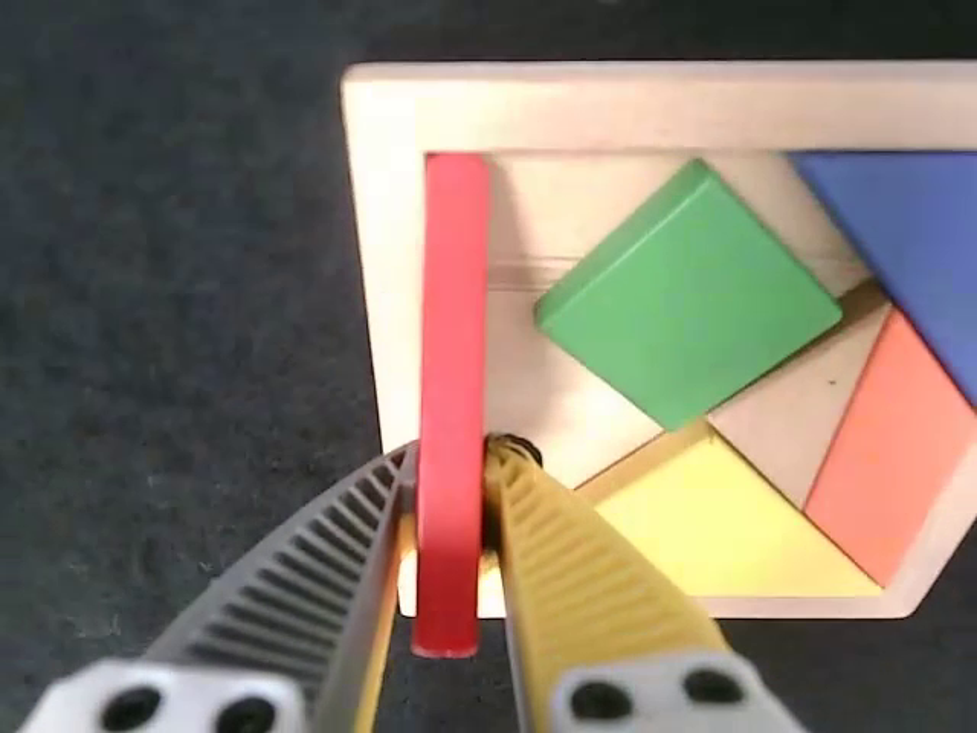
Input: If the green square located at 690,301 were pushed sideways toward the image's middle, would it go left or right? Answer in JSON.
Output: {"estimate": "left"}
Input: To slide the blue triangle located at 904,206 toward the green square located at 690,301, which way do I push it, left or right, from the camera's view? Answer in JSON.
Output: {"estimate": "left"}
